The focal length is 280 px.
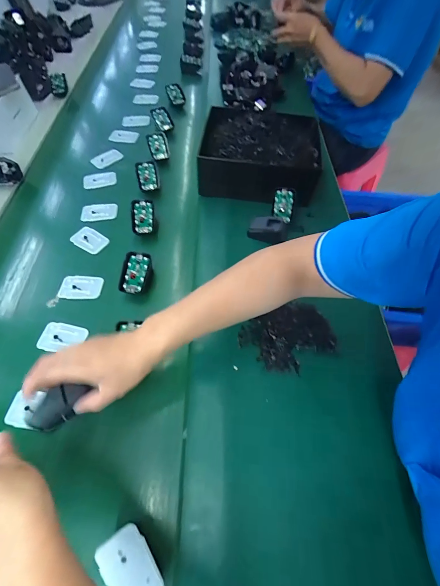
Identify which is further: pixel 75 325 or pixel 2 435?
pixel 75 325

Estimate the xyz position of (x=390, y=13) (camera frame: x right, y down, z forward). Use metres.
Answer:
(0.383, -0.631, 0.634)

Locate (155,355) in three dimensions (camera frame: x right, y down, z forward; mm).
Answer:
(-69, 67, 302)

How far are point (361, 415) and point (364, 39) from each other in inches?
34.20

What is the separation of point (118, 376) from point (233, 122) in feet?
1.759

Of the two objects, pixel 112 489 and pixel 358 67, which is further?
pixel 358 67

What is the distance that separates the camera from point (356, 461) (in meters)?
0.341

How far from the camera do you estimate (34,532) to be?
0.659ft

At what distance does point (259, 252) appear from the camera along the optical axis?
351mm

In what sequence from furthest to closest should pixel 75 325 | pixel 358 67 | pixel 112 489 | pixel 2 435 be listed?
pixel 358 67
pixel 75 325
pixel 112 489
pixel 2 435

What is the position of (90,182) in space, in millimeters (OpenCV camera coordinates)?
(-281, -238, 608)

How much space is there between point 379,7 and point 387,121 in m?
0.337

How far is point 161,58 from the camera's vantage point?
3.103ft

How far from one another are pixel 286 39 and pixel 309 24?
63 millimetres

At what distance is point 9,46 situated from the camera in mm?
876

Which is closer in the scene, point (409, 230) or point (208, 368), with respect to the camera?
point (409, 230)

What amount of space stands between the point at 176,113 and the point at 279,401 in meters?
0.769

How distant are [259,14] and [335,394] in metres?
1.470

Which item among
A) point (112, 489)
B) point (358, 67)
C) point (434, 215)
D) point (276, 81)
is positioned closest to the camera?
point (434, 215)

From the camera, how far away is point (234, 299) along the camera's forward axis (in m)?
0.334

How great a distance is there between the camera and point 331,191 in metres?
0.553

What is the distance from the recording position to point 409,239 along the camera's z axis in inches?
9.24

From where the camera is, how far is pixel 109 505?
336 mm
